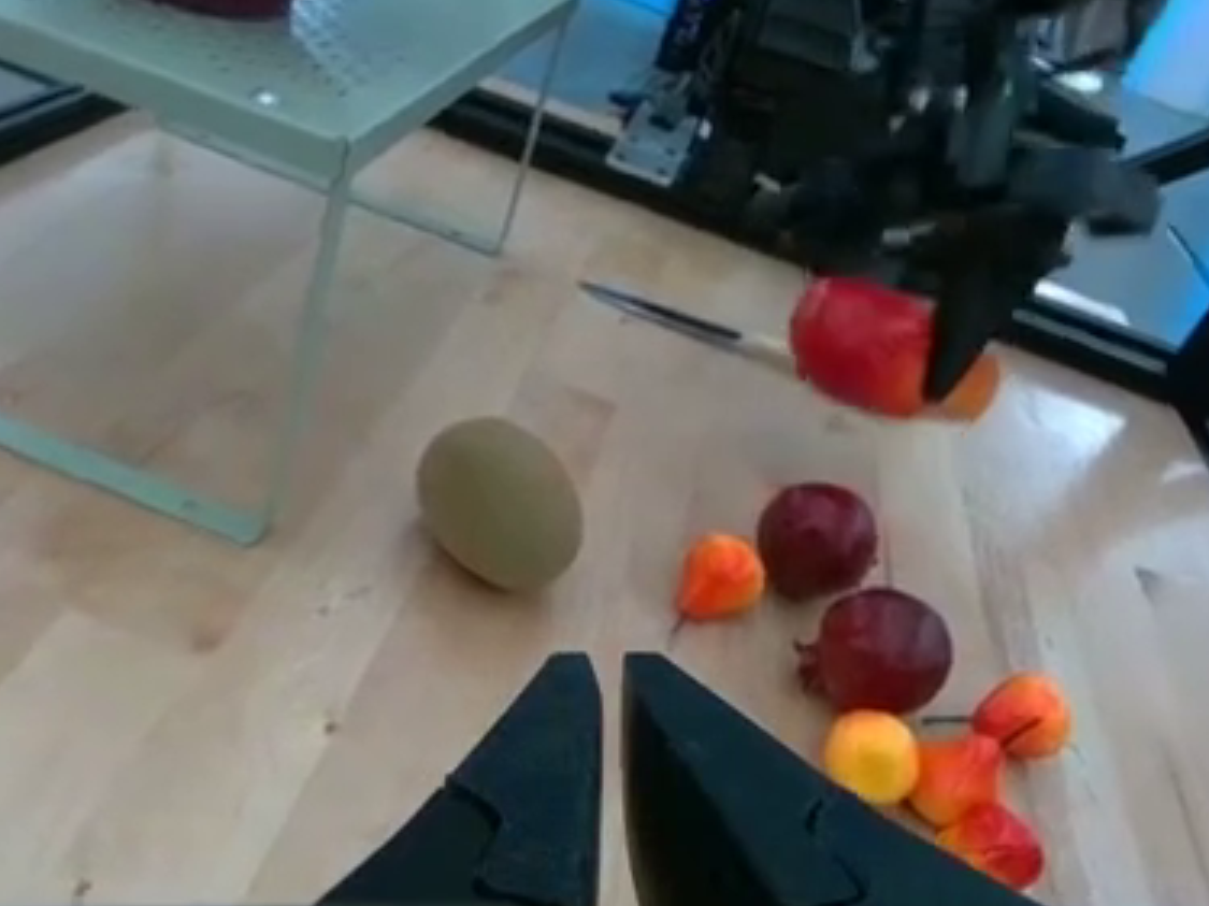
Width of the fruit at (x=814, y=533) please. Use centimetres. Around 4.5 centimetres, I'd say.
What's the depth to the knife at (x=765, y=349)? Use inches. Roughly 24.3 inches.
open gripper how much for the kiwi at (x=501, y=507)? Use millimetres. Probably around 68 millimetres.
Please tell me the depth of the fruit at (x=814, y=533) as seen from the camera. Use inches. It's 16.3 inches away.
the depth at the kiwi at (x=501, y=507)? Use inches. It's 14.7 inches away.
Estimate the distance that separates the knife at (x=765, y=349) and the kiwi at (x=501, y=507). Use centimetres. Approximately 30.3 centimetres.
